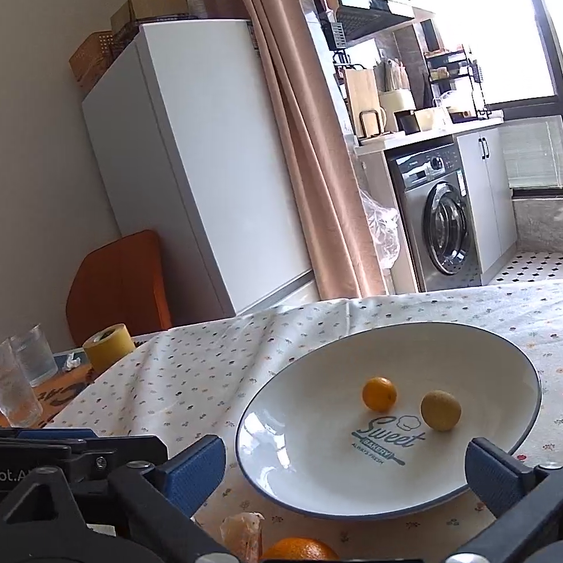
| the brownish round fruit @ (x=440, y=409) width across (cm) | 2.7 |
| gripper opening for the small orange fruit @ (x=380, y=394) (cm) | 2.6 |
| d(the small orange fruit @ (x=380, y=394), the yellow tape roll @ (x=110, y=344)) (cm) | 46.2 |
